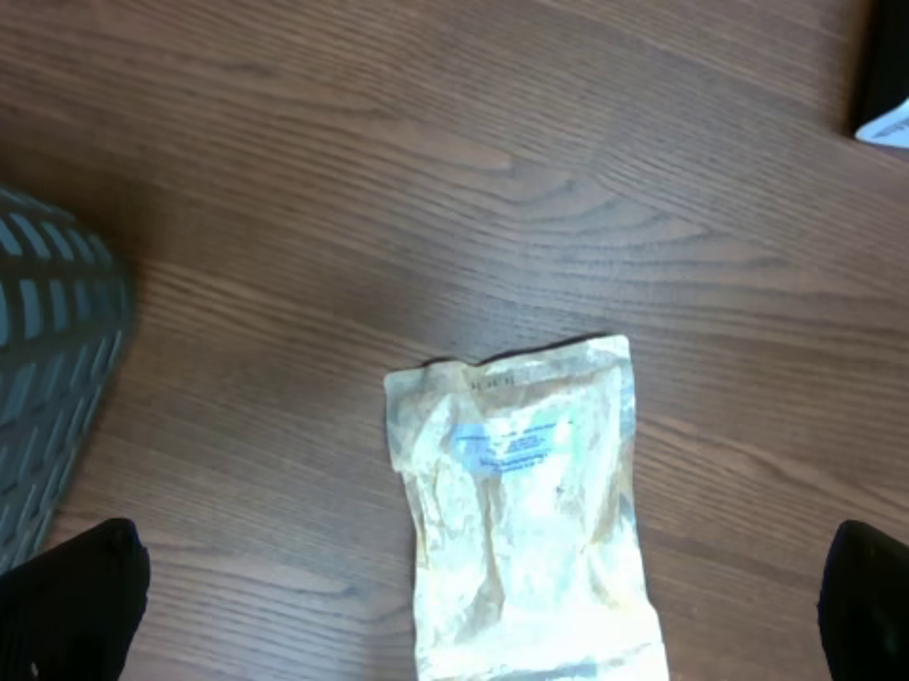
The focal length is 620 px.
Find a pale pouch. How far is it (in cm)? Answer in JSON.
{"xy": [525, 502], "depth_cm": 36.3}
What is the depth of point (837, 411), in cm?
40.3
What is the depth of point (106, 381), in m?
0.344
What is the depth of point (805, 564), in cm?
41.6
